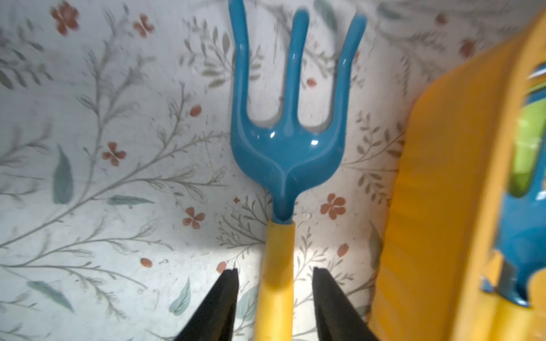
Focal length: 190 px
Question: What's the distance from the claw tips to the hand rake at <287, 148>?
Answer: Approx. 6.8 centimetres.

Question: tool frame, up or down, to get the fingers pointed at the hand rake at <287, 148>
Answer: Up.

